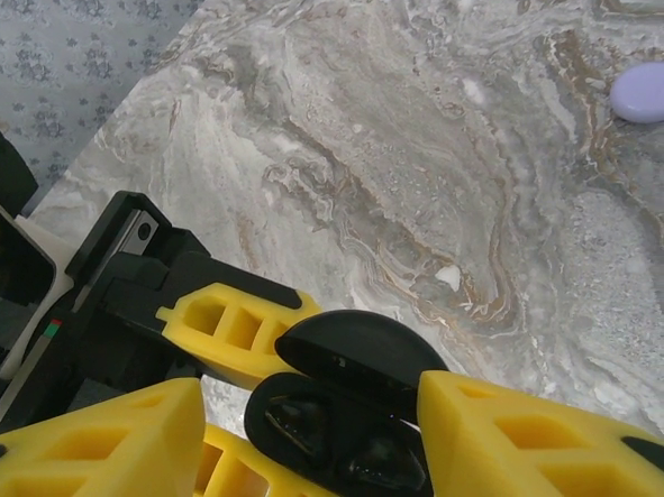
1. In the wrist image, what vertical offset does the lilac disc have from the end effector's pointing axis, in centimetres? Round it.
3 cm up
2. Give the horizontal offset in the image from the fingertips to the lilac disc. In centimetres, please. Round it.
25 cm right
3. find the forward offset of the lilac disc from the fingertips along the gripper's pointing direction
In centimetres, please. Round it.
27 cm
